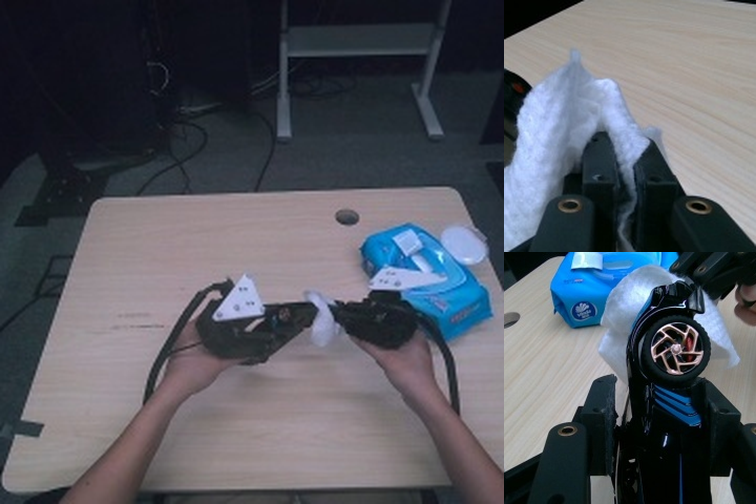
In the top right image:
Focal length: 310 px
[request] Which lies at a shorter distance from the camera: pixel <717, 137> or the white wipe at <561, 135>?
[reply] The white wipe at <561, 135>, it seems.
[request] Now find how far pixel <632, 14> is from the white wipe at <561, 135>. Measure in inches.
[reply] ~17.6 inches
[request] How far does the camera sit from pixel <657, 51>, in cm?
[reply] 39.3 centimeters.
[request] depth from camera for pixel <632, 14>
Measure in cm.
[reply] 49.7 centimeters.
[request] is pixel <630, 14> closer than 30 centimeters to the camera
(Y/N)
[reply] N
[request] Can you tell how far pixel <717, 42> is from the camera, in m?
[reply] 0.386 meters from the camera.
